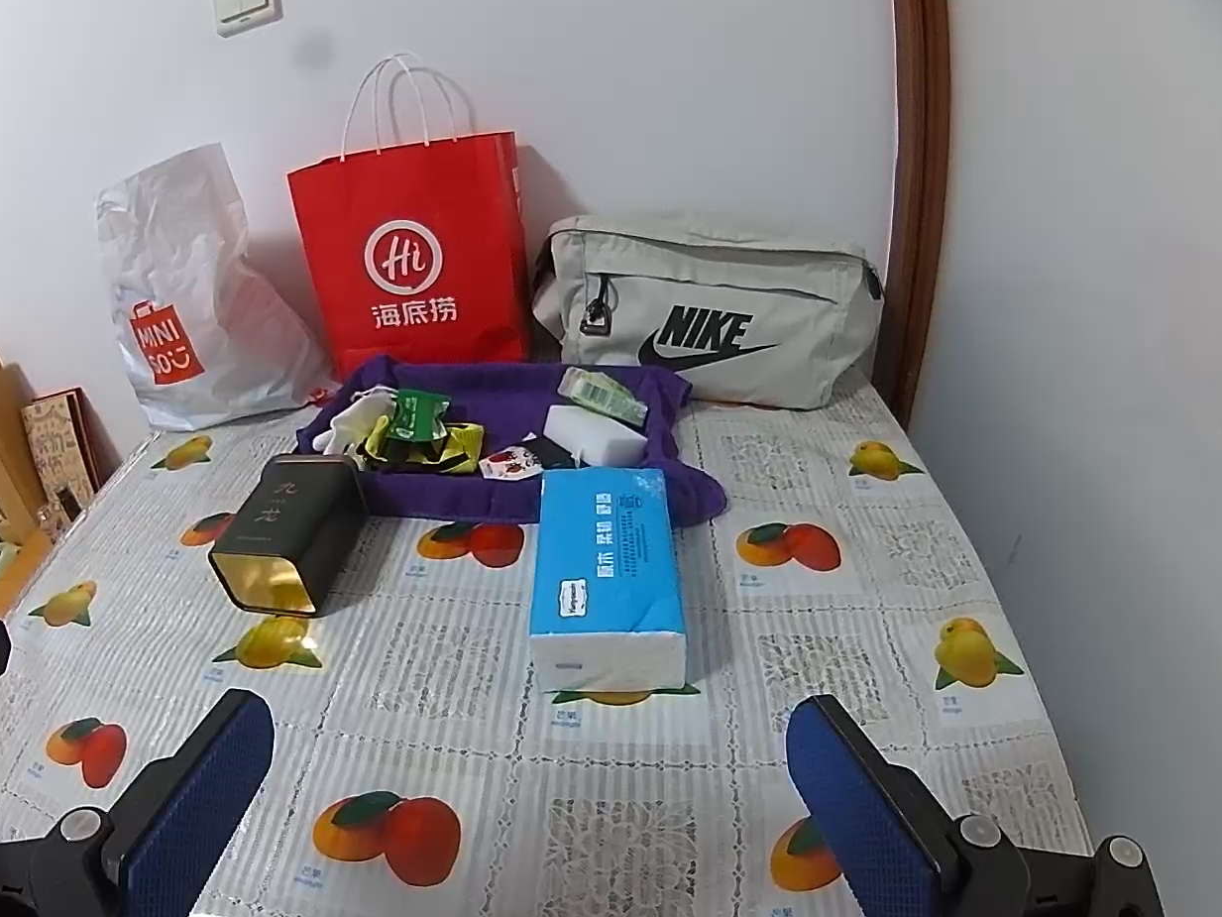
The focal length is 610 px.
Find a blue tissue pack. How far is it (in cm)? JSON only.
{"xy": [604, 606], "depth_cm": 33.7}
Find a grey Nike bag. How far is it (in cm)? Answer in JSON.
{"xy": [752, 314], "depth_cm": 55.6}
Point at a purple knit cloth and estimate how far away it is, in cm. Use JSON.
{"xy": [499, 395], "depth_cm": 63.8}
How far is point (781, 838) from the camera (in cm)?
26.9
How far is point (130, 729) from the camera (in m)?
0.348
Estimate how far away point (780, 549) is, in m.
0.437
